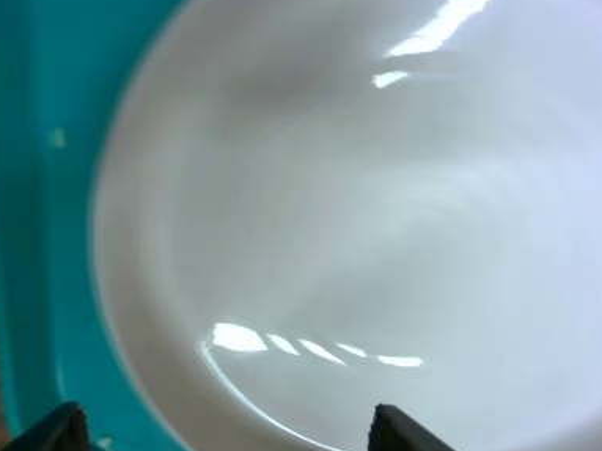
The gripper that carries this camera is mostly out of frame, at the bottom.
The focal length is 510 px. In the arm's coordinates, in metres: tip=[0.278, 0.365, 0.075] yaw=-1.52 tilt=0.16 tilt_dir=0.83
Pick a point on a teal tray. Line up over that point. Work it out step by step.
Teal tray: at (62, 19)
Spot straight below the gripper: (253, 284)
Offset right in the picture ≈ -0.060 m
Offset up in the picture ≈ 0.079 m
Picture right, in the arm's axes = (cos(yaw), sin(yaw)) = (cos(-1.52), sin(-1.52)) = (0.051, -0.999)
Picture up, in the arm's axes = (-sin(yaw), cos(yaw)) = (0.999, 0.051)
Move = offset right · picture right + offset up · picture up = -0.060 · (0.051, -0.999) + 0.079 · (0.999, 0.051) = (0.076, 0.064) m
Goal = tip + move = (0.278, 0.365) + (0.076, 0.064) = (0.354, 0.429) m
Length of the move = √(0.076² + 0.064²) = 0.099 m
Lined up to begin with (within 0.02 m)? 0.099 ≥ 0.02, so no
